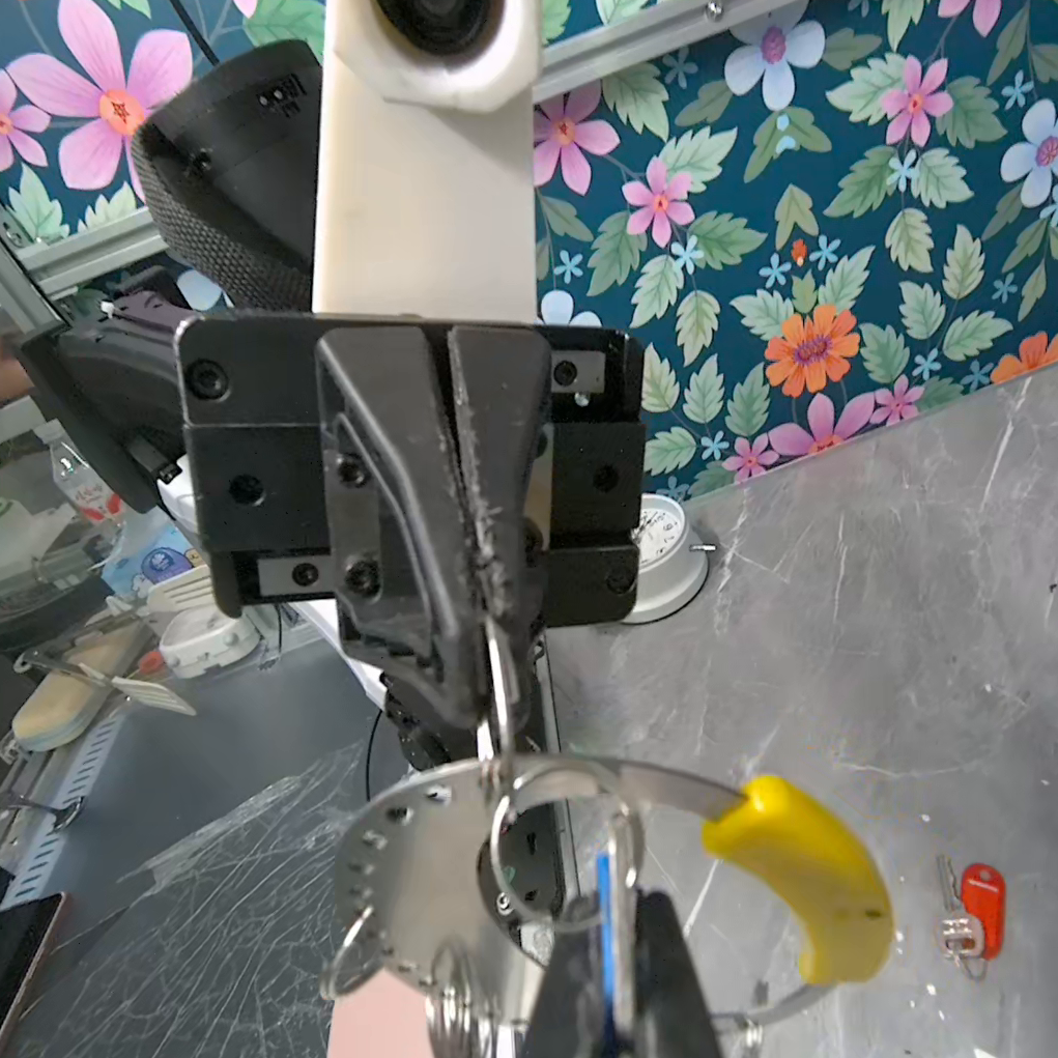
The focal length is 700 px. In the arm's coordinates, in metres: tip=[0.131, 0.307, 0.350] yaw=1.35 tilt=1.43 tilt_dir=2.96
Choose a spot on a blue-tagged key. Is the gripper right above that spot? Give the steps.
Blue-tagged key: at (609, 891)
Where the gripper would land: below the image
Offset right in the image ≈ 0.005 m
Offset up in the image ≈ -0.002 m
Image right, in the arm's axes = (cos(yaw), sin(yaw)) = (cos(1.35), sin(1.35)) = (0.219, 0.976)
Image up, in the arm's axes = (-sin(yaw), cos(yaw)) = (-0.976, 0.219)
Move = offset right · image right + offset up · image up = 0.005 · (0.219, 0.976) + (-0.002) · (-0.976, 0.219) = (0.003, 0.004) m
Goal = tip + move = (0.131, 0.307) + (0.003, 0.004) = (0.134, 0.311) m
Length of the move = √(0.003² + 0.004²) = 0.005 m
Lined up (within 0.02 m)? 0.005 < 0.02, so yes
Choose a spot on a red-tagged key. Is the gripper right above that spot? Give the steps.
Red-tagged key: at (977, 911)
Where the gripper would land: below the image
Offset right in the image ≈ 0.115 m
Offset up in the image ≈ 0.148 m
Image right, in the arm's axes = (cos(yaw), sin(yaw)) = (cos(1.35), sin(1.35)) = (0.219, 0.976)
Image up, in the arm's axes = (-sin(yaw), cos(yaw)) = (-0.976, 0.219)
Move = offset right · image right + offset up · image up = 0.115 · (0.219, 0.976) + 0.148 · (-0.976, 0.219) = (-0.119, 0.145) m
Goal = tip + move = (0.131, 0.307) + (-0.119, 0.145) = (0.012, 0.452) m
Length of the move = √((-0.119)² + 0.145²) = 0.188 m
Lined up (within 0.02 m)? 0.188 ≥ 0.02, so no
